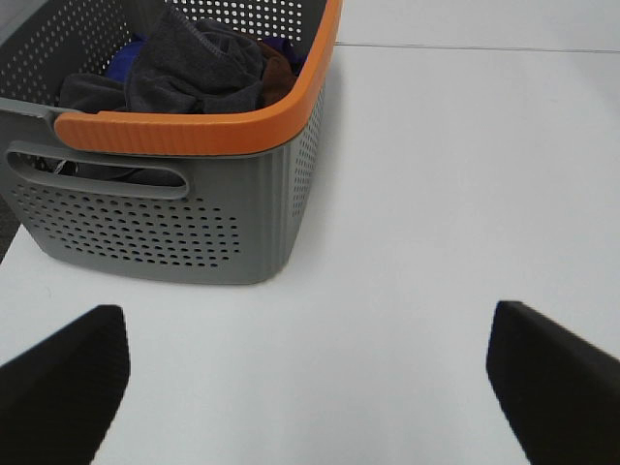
Q1. Along the camera's optical axis, how much farther is the spot at 582,283 than the spot at 167,394?
A1. Something like 78 mm.

Q2. What's the z-distance of the spot at 89,205 from the camera?
A2. Approximately 343 mm.

Q3. Which is nearer to us in this shot, the spot at 264,282 or the spot at 338,387?
A3. The spot at 338,387 is closer to the camera.

Q4. What distance separates the dark charcoal-grey towel at 199,71 from the camera?
A4. Approximately 442 mm.

